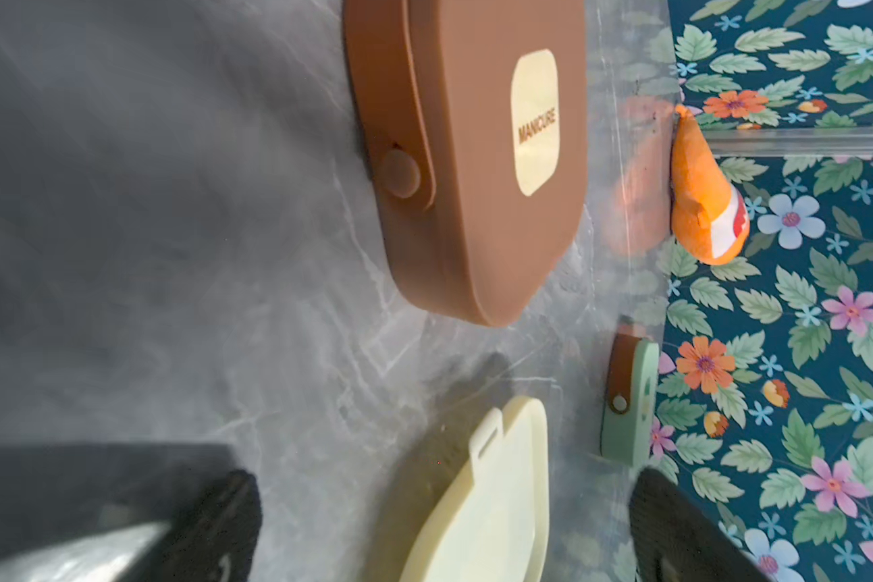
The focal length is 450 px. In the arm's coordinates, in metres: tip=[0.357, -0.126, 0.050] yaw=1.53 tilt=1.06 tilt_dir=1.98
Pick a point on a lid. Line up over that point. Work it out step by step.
Lid: pixel (472, 572)
Spot straight below the gripper: (325, 441)
Offset right in the picture ≈ 0.059 m
Offset up in the picture ≈ -0.071 m
Picture right, in the arm's axes = (cos(yaw), sin(yaw)) = (cos(1.53), sin(1.53)) = (0.041, 0.999)
Picture up, in the arm's axes = (-sin(yaw), cos(yaw)) = (-0.999, 0.041)
Move = offset right × picture right + offset up × picture up = 0.059 × (0.041, 0.999) + (-0.071) × (-0.999, 0.041) = (0.073, 0.056) m
Goal = tip + move = (0.357, -0.126) + (0.073, 0.056) = (0.430, -0.070) m
Distance to move = √(0.073² + 0.056²) = 0.092 m
Lined up already (within 0.02 m)? 0.092 ≥ 0.02, so no
